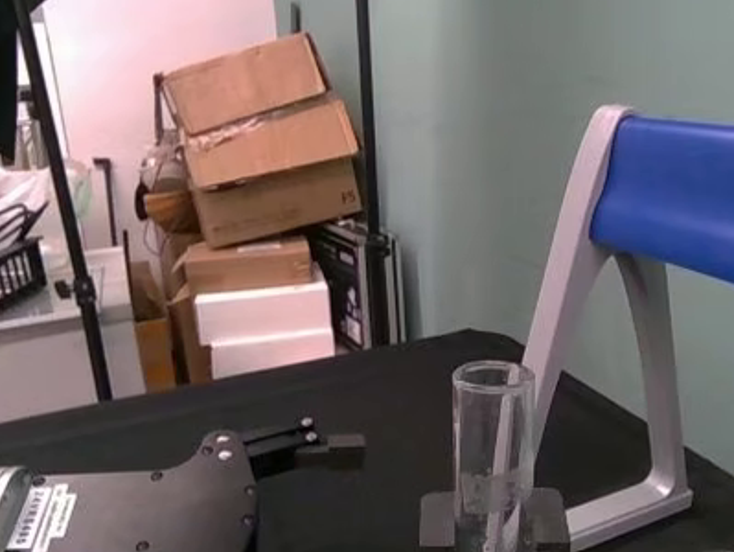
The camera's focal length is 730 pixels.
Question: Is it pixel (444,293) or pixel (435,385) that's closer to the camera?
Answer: pixel (435,385)

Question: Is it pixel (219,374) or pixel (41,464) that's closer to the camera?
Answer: pixel (41,464)

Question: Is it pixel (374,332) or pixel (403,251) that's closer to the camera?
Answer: pixel (374,332)

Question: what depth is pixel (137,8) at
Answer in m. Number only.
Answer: 2.45

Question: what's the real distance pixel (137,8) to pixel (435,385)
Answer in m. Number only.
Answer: 2.16

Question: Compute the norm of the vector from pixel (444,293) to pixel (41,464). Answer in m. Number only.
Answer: 1.08

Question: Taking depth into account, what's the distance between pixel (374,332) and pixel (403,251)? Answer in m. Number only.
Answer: 0.36

